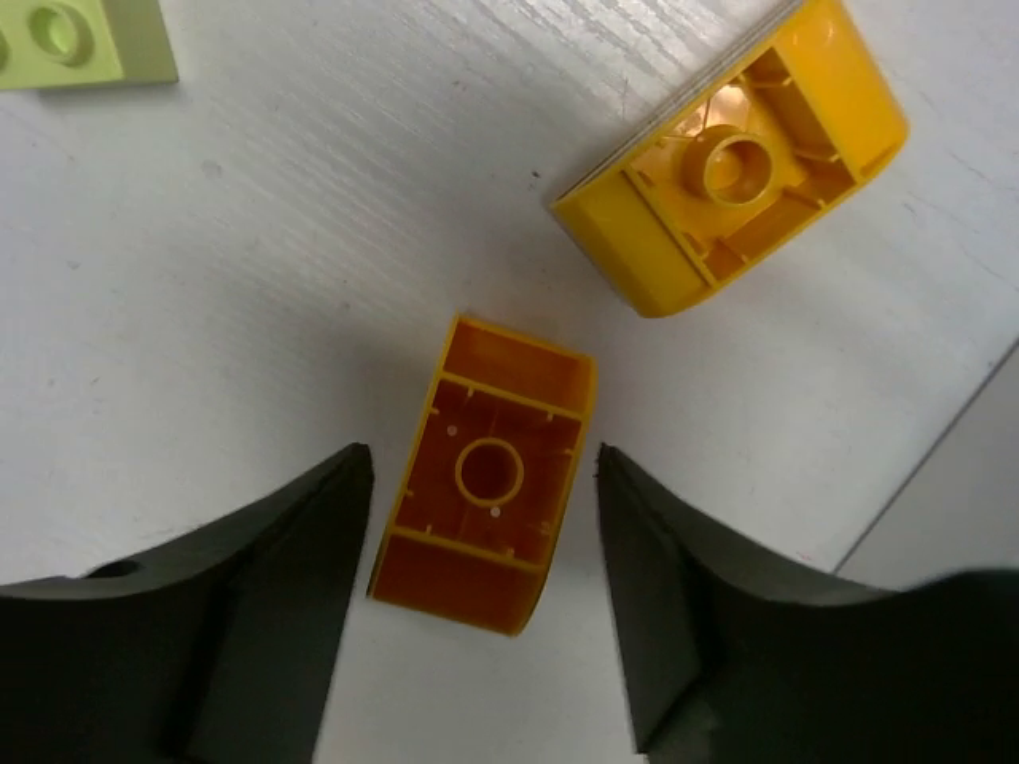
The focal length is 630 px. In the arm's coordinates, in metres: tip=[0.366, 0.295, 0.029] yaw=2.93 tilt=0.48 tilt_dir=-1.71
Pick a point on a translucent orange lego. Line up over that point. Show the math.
Translucent orange lego: pixel (472, 532)
Going straight down, the gripper lands at: (483, 460)
Gap right in the image ~ 0.000 m
Gap up in the image ~ 0.003 m
Image right, in the arm's axes = (cos(yaw), sin(yaw)) = (cos(2.93), sin(2.93)) = (-0.978, 0.210)
Image up, in the arm's axes = (-sin(yaw), cos(yaw)) = (-0.210, -0.978)
Move = gap right * image right + gap up * image up = 0.000 * (-0.978, 0.210) + 0.003 * (-0.210, -0.978) = (-0.001, -0.003) m
Target = tip + move = (0.366, 0.295) + (-0.001, -0.003) = (0.365, 0.292) m
Distance to move = sqrt((-0.001)**2 + (-0.003)**2) = 0.003 m
Lined up before moving (within 0.02 m)? 0.003 < 0.02, so yes
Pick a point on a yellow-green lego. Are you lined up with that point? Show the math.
Yellow-green lego: pixel (69, 43)
Going straight down, the gripper lands at: (483, 460)
Gap right in the image ~ -0.072 m
Gap up in the image ~ 0.087 m
Image right, in the arm's axes = (cos(yaw), sin(yaw)) = (cos(2.93), sin(2.93)) = (-0.978, 0.210)
Image up, in the arm's axes = (-sin(yaw), cos(yaw)) = (-0.210, -0.978)
Move = gap right * image right + gap up * image up = -0.072 * (-0.978, 0.210) + 0.087 * (-0.210, -0.978) = (0.052, -0.100) m
Target = tip + move = (0.366, 0.295) + (0.052, -0.100) = (0.418, 0.195) m
Distance to move = sqrt(0.052**2 + (-0.100)**2) = 0.113 m
Lined up (within 0.02 m)? 0.113 >= 0.02, so no
